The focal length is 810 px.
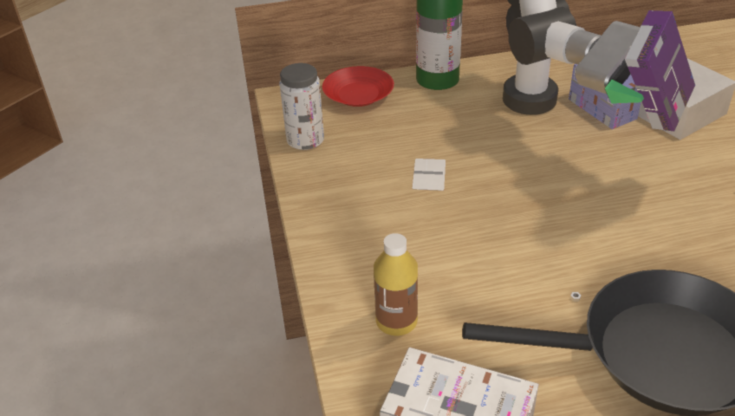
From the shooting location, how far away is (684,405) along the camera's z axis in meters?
1.028

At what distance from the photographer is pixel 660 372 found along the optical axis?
1.068 m

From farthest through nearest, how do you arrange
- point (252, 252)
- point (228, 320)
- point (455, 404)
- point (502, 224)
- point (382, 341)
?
point (252, 252), point (228, 320), point (502, 224), point (382, 341), point (455, 404)

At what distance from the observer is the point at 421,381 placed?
0.998m

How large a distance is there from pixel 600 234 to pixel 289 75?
1.915 ft

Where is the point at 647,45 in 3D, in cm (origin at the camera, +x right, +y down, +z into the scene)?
(39.4, -22.8, 113.6)

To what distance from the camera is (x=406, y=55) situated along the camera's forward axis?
181.5cm

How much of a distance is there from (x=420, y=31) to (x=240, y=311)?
46.76 inches

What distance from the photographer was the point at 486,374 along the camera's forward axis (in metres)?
1.002

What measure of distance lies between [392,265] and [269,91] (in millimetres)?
690

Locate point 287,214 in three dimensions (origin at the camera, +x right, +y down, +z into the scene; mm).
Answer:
(-133, 11, 1344)

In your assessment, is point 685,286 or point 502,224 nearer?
point 685,286

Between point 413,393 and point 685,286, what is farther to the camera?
point 685,286

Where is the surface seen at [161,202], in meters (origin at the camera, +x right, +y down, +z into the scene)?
(-0.720, -0.020, 2.826)

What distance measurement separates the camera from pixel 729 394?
40.83 inches

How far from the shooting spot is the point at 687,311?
1.146 meters

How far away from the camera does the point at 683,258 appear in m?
1.232

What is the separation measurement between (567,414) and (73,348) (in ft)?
5.636

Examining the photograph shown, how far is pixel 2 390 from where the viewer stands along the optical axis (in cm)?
223.2

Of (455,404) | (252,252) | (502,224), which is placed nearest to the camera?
(455,404)

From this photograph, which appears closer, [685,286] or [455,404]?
[455,404]

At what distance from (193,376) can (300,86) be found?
1.152 m

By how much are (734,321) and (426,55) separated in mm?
755
